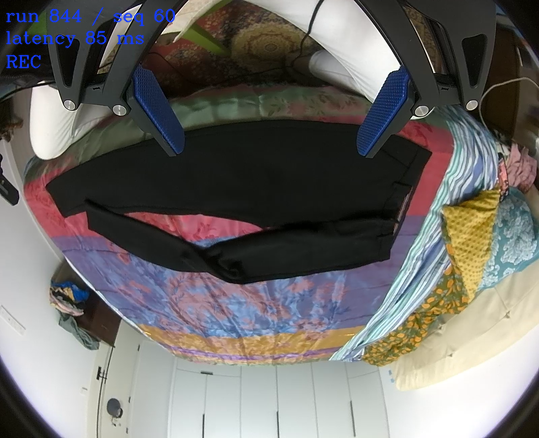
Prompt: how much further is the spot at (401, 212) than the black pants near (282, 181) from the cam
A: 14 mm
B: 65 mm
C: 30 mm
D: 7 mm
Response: B

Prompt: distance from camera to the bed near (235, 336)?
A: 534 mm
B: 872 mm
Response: B

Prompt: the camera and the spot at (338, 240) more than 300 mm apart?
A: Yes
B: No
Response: A

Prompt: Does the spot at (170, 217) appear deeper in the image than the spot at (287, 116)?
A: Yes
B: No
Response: A

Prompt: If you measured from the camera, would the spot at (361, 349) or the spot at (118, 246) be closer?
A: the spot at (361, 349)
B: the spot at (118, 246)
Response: B

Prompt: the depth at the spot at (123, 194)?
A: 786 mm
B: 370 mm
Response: B

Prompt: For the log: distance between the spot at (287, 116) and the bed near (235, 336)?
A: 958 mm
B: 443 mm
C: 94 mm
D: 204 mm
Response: A

